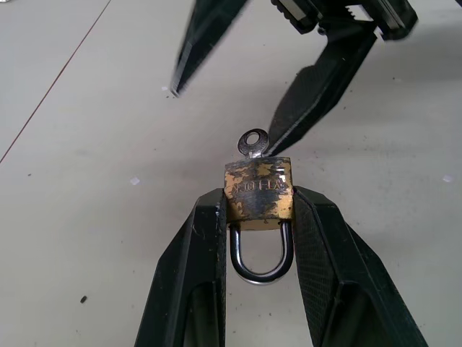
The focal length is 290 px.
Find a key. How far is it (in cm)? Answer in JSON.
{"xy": [253, 142], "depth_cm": 11.1}
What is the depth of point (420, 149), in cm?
17.4
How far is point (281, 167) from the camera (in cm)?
9.9
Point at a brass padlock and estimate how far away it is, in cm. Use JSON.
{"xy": [258, 194], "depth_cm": 9.4}
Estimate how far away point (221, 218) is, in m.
0.082
